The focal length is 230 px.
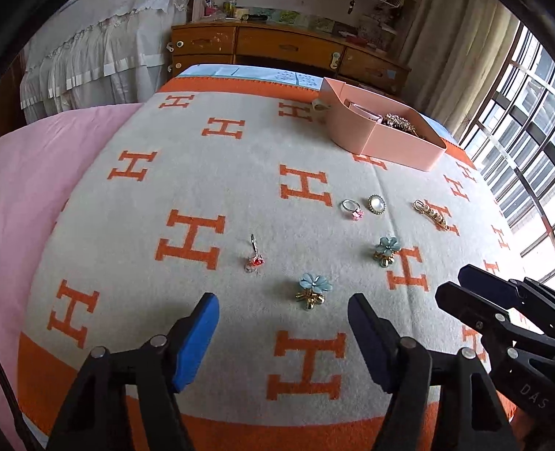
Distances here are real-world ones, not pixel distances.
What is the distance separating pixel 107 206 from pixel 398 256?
10.20 inches

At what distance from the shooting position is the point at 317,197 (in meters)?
0.194

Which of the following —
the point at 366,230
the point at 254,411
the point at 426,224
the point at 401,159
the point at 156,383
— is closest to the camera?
the point at 156,383

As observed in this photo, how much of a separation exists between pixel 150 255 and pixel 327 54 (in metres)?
1.097

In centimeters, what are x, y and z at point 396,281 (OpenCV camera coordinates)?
(9.5, 4.4, 15.7)

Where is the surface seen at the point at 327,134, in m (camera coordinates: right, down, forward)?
(0.062, -0.115, 0.262)

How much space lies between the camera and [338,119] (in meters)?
0.234

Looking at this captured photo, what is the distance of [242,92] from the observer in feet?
0.999

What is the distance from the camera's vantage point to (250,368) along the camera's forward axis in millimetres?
110

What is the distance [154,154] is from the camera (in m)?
0.200

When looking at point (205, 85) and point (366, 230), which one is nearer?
point (366, 230)

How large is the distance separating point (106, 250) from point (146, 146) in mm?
128

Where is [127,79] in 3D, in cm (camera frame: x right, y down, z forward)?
(-79.5, -79.3, 80.7)

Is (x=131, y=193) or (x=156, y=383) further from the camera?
(x=131, y=193)

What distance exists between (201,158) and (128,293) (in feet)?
0.456

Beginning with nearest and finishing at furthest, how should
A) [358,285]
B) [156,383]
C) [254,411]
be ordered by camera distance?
[156,383] → [254,411] → [358,285]

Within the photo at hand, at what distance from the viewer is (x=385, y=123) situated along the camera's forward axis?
0.294m

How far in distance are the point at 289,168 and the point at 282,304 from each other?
130mm

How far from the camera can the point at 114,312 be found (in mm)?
112

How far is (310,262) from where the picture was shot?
15.7cm

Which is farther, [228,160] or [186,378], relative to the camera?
[228,160]

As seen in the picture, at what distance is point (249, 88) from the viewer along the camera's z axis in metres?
0.319

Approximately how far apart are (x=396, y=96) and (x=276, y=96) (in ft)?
3.189
